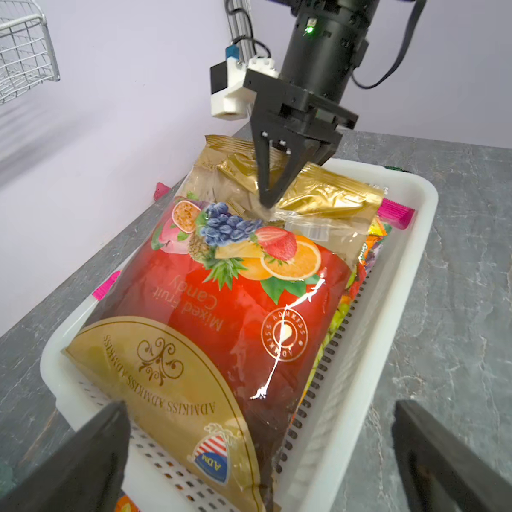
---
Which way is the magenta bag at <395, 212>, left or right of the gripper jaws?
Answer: Right.
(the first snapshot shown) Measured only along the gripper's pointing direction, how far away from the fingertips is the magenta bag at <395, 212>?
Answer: 229 millimeters.
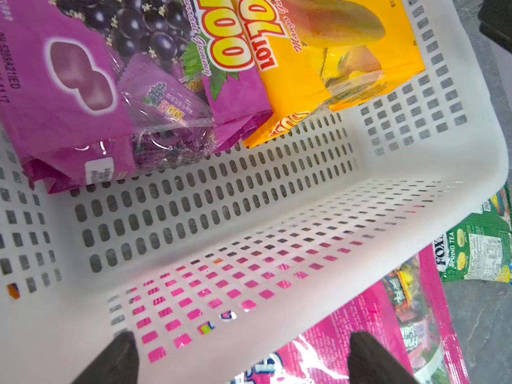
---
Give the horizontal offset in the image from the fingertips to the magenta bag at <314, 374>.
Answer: 51 millimeters right.
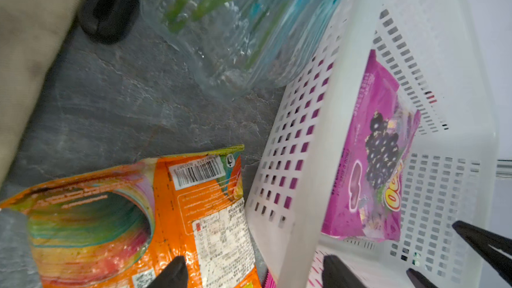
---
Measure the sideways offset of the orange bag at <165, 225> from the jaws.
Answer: 53 millimeters left.
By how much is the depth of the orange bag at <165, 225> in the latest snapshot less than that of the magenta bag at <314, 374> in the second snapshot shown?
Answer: 73 millimeters.
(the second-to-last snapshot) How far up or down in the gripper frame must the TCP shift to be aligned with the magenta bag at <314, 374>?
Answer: 106 millimeters down.
